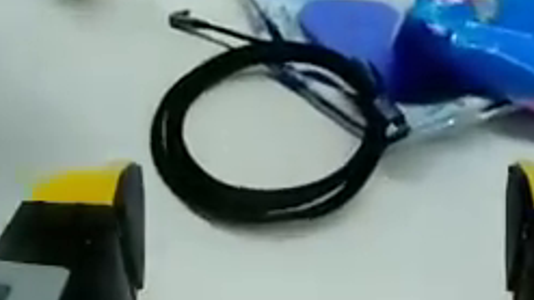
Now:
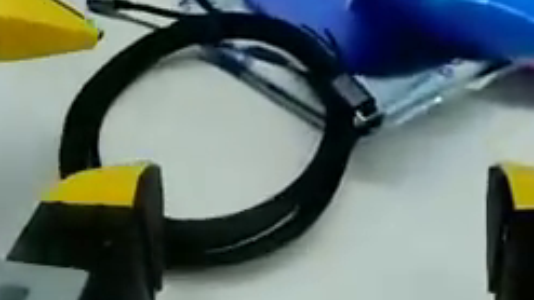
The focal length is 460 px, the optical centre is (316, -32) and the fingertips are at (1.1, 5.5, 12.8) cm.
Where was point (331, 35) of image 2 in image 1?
[374, 67]
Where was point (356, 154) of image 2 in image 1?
[386, 156]
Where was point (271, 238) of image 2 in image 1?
[312, 210]
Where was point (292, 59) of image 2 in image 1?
[342, 82]
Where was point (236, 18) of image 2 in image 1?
[297, 46]
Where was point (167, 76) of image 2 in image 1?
[238, 86]
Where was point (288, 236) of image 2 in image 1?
[325, 210]
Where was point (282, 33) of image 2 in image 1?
[334, 61]
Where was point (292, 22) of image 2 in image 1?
[343, 54]
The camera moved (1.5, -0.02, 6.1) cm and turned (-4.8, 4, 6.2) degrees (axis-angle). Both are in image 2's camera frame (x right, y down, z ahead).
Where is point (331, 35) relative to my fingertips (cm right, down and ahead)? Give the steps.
In image 1: (374, 67)
Lens distortion: too large to triangulate
Estimated depth ≈ 26.7 cm
Right of the camera = (x - centre x) · depth / focal length = (331 - 316) · 26.7 / 460 = 0.9 cm
Down from the camera = (y - centre y) · depth / focal length = (35 - (-32)) · 26.7 / 460 = 3.9 cm
From the fingertips = (right, down, depth) - fingertips = (0.9, 3.9, 26.7) - (1.1, 5.5, 12.8) = (-0.2, -1.6, 13.9) cm
Between the fingers? no
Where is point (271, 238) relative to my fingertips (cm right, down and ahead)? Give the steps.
In image 1: (312, 210)
Lens distortion: too large to triangulate
Estimated depth ≈ 15.1 cm
Right of the camera ≈ -1.7 cm
Down from the camera ≈ 10.2 cm
From the fingertips = (right, down, depth) - fingertips = (-1.7, 10.2, 15.1) - (1.1, 5.5, 12.8) = (-2.8, 4.7, 2.3) cm
Between the fingers? no
